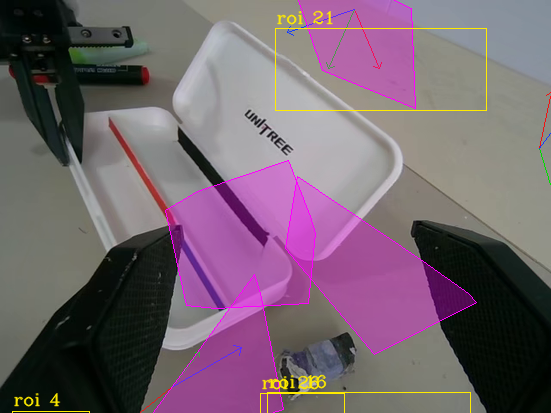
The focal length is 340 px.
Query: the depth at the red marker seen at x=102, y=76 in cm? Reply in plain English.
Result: Depth: 33.9 centimeters.
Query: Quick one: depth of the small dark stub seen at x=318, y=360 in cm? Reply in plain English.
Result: Its depth is about 17.7 centimeters.
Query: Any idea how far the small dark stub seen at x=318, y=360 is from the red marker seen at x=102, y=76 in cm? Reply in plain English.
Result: They're about 33.2 centimeters apart.
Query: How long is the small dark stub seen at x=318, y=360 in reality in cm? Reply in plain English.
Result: Best guess, 4.3 centimeters.
